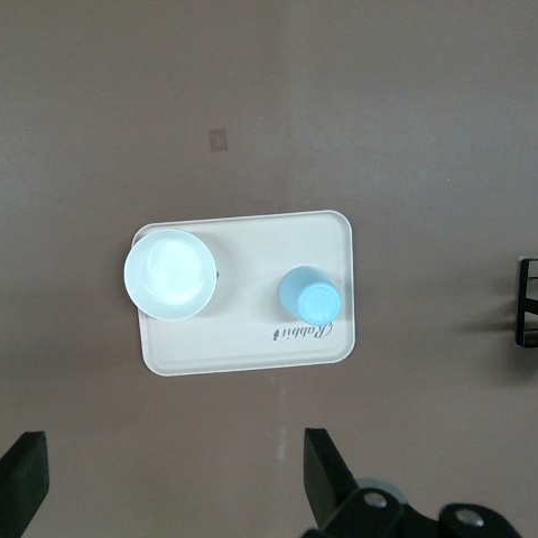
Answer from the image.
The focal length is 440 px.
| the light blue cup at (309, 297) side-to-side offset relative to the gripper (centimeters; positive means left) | -13.7 |
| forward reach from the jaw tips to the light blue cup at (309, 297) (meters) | 0.368 |
